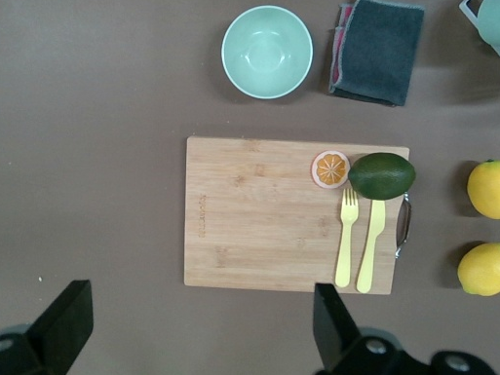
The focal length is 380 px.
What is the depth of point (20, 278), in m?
0.618
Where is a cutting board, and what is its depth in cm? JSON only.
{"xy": [264, 228], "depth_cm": 57.9}
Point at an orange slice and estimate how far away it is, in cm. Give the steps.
Location: (331, 165)
Edges: (330, 150), (330, 188)
Size in pixels = 188 - 150 = 38 px
Actual size: about 5.7 cm
Distance from the camera = focal length * actual size / size in pixels = 380 * 5.7 / 38 = 57.0 cm
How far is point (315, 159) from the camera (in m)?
0.556
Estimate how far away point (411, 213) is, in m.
0.583
